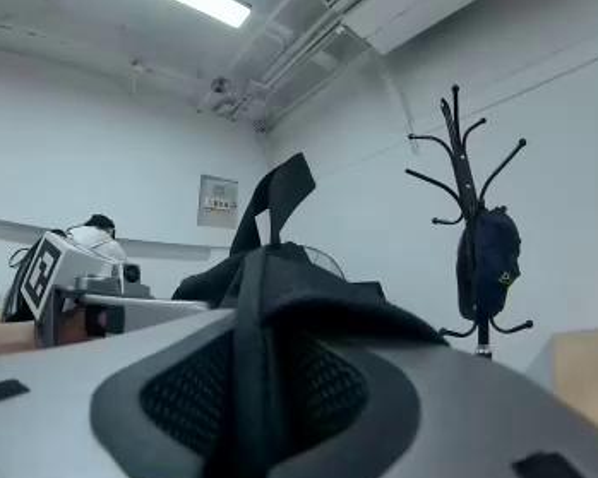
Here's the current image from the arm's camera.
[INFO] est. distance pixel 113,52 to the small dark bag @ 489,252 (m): 2.91
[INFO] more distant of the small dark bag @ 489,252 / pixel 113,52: pixel 113,52
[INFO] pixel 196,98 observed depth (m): 2.41
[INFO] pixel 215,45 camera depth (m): 1.86
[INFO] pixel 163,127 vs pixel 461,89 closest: pixel 461,89
